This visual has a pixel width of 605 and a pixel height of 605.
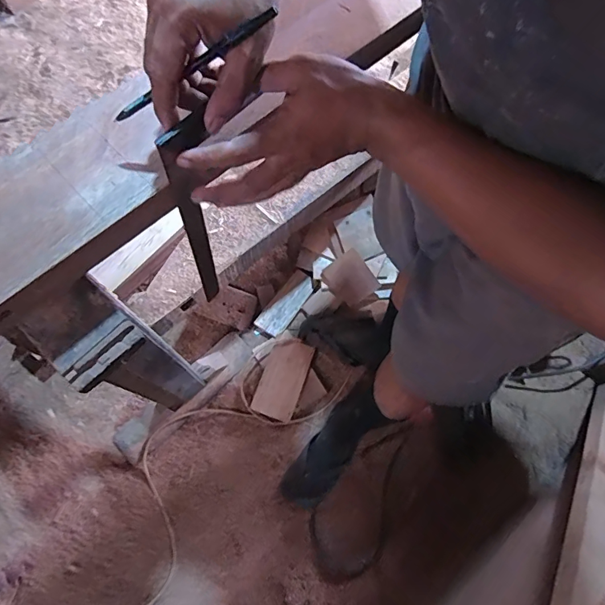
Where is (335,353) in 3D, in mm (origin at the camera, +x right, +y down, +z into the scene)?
(90, 137, 1159)

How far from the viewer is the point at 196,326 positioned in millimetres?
1187

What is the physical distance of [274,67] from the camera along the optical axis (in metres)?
0.342

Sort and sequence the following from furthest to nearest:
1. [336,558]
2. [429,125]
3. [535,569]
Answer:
1. [336,558]
2. [535,569]
3. [429,125]

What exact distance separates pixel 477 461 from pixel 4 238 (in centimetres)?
98.2

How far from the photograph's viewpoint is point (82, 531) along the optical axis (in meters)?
0.954

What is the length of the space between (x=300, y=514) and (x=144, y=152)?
873mm

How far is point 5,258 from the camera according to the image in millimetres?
344

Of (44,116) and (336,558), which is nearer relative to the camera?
(336,558)

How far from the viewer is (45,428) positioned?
1058 mm

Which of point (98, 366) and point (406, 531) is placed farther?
point (406, 531)

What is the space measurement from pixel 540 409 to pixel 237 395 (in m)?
0.755

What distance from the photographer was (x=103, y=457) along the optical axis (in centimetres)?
102.8

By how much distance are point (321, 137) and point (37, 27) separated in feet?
6.006

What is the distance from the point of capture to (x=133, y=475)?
99.8 centimetres

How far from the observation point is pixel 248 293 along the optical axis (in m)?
1.205

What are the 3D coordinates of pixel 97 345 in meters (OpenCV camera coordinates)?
(-0.196, 0.041, 0.411)

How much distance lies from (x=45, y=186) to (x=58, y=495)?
0.891 meters

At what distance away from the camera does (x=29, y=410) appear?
109.0 centimetres

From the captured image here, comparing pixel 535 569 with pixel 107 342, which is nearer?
pixel 107 342

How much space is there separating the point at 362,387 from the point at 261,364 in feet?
0.883

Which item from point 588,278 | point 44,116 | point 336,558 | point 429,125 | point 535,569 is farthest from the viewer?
point 44,116

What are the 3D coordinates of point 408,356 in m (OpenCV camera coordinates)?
(0.170, 0.088, 0.696)
